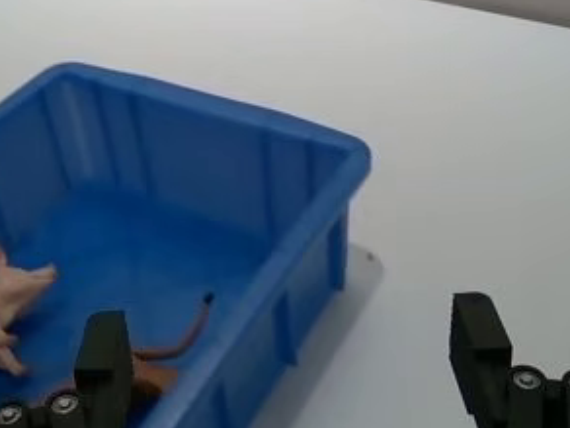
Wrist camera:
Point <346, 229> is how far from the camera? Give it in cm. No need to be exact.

34 cm, roughly.

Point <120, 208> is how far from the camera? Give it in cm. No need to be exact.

40 cm, roughly.

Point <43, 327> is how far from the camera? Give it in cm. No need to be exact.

35 cm, roughly.

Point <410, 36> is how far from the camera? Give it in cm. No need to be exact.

52 cm, roughly.

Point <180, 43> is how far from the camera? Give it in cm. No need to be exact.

53 cm, roughly.

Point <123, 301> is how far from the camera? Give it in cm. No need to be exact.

36 cm, roughly.

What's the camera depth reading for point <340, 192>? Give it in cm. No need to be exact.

Approximately 30 cm.

